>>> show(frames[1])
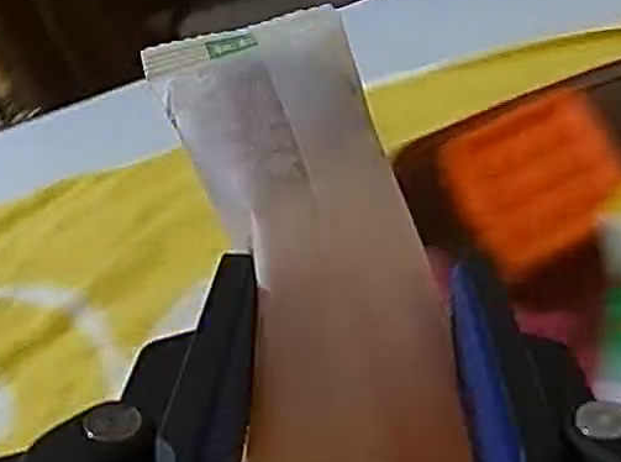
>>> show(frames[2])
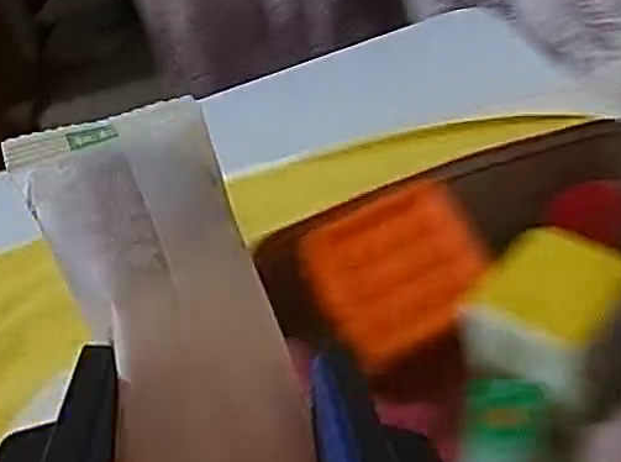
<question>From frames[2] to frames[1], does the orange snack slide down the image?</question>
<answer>no</answer>
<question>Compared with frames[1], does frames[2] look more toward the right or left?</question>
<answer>right</answer>
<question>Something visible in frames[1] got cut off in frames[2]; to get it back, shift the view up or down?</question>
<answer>down</answer>
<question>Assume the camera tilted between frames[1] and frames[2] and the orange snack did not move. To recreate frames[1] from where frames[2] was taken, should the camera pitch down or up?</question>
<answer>down</answer>
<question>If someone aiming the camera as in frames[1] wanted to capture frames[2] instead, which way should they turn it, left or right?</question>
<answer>right</answer>
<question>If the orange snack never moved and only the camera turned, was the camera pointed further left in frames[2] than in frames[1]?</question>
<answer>no</answer>
